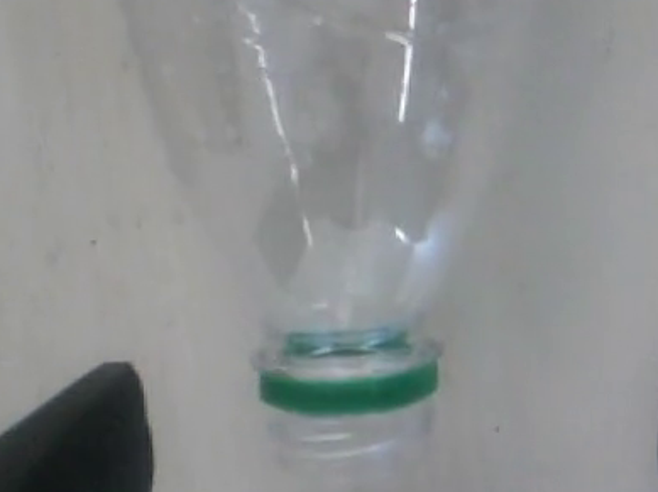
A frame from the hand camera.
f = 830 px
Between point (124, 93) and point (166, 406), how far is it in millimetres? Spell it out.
Seventy-four millimetres
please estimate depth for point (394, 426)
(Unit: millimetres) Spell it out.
One hundred eighty millimetres
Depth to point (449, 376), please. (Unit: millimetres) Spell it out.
One hundred seventy-four millimetres
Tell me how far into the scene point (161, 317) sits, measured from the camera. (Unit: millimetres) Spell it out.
One hundred ninety-nine millimetres
